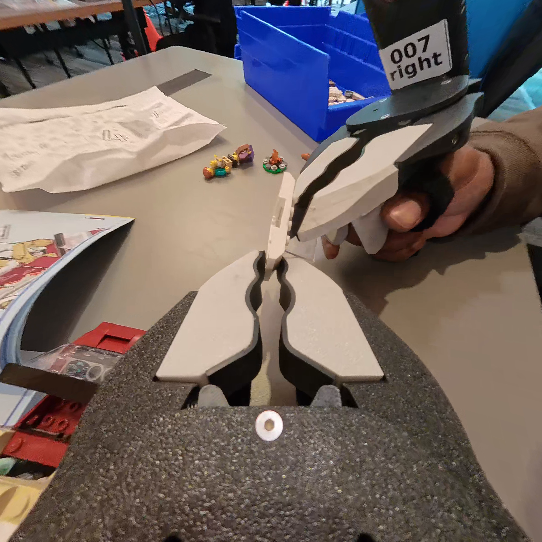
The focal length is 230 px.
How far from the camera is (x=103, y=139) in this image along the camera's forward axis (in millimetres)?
300

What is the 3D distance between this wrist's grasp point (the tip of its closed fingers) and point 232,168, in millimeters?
206

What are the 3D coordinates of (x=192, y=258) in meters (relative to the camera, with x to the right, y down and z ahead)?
(-0.074, -0.012, 0.215)

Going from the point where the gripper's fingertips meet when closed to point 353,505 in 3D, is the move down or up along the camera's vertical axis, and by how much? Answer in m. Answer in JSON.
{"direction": "down", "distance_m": 0.050}

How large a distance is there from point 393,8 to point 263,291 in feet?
0.656

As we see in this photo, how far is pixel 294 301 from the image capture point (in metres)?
0.089

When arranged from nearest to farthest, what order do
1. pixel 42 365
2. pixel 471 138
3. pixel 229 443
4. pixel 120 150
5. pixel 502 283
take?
1. pixel 229 443
2. pixel 42 365
3. pixel 471 138
4. pixel 502 283
5. pixel 120 150

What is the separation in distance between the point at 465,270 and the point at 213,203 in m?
0.276

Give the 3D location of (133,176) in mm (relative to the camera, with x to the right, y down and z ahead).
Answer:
(-168, -116, 277)

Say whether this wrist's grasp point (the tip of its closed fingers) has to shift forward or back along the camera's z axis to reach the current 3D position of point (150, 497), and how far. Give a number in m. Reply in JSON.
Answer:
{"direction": "back", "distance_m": 0.104}

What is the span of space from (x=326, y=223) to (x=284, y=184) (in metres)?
0.030

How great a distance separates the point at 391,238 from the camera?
0.183 metres

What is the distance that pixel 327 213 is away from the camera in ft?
0.375

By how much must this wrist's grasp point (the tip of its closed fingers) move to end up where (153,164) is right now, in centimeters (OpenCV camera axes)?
(-14.4, -12.2, 13.7)

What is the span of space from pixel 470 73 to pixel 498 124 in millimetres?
626

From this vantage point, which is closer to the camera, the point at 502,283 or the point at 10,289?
the point at 10,289

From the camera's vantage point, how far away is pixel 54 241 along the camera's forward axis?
17.4 cm

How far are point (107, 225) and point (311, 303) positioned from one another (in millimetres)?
214

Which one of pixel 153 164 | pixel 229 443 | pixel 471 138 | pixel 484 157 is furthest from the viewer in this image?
pixel 153 164

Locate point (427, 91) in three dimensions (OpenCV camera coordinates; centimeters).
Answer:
(10.1, -11.5, 14.6)

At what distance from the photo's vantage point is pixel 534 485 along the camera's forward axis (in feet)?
0.455

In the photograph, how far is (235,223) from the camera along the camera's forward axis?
0.244 metres

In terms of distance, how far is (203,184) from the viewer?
27.8 cm

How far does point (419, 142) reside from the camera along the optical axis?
0.114m

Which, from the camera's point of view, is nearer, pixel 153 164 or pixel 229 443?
pixel 229 443

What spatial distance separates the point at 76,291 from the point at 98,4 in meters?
1.988

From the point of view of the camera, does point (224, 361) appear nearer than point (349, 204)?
Yes
